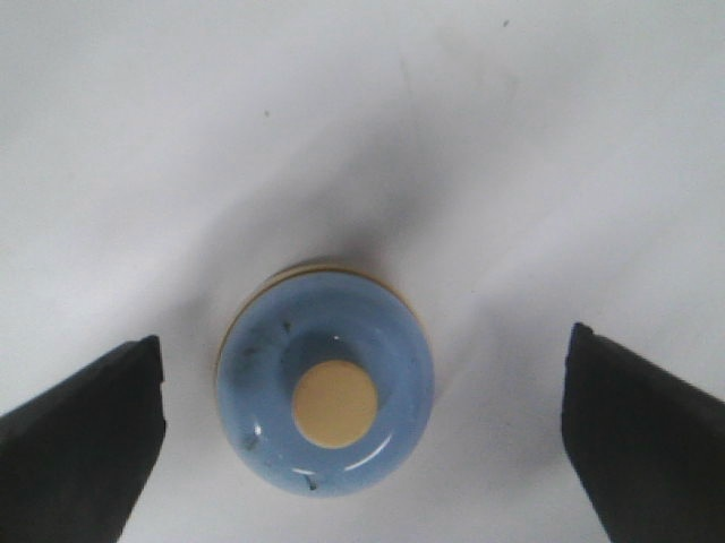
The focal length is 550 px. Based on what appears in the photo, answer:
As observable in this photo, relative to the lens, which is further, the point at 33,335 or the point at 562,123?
the point at 562,123

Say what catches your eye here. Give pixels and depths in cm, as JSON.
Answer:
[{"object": "bell", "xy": [326, 394], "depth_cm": 12.7}]

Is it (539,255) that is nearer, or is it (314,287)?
(314,287)

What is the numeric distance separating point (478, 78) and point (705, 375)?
0.402 feet

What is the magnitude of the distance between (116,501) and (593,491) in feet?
0.27

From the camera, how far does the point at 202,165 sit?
165mm

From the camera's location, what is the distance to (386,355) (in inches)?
5.39

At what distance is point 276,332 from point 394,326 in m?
0.03

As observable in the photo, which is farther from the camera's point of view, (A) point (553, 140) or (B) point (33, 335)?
(A) point (553, 140)

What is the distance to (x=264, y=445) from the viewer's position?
13.4 cm

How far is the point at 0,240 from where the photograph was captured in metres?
0.16

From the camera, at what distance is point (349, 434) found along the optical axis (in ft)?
0.41

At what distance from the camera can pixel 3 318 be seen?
157 millimetres

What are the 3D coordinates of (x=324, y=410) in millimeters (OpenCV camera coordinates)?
(-9, 37, 127)

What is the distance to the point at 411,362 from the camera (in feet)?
0.46

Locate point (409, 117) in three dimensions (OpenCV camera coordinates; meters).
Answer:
(0.014, -0.040, 0.173)

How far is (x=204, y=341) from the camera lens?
16.5cm

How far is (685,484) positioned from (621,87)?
14.2 cm
